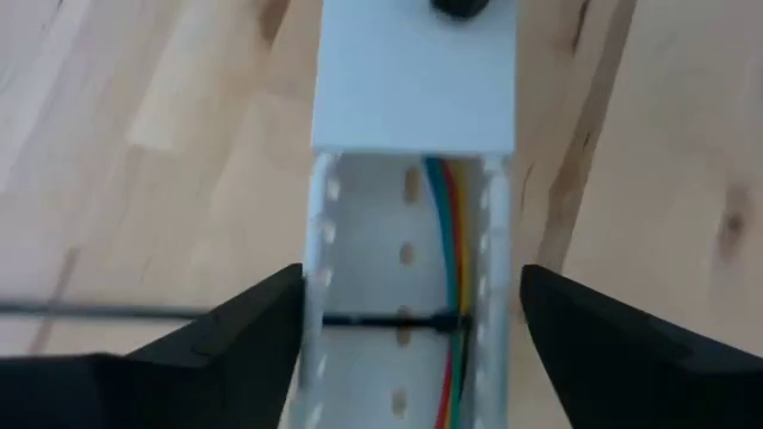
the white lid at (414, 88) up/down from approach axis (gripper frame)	0.053 metres up.
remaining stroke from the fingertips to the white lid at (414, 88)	0.012 metres.
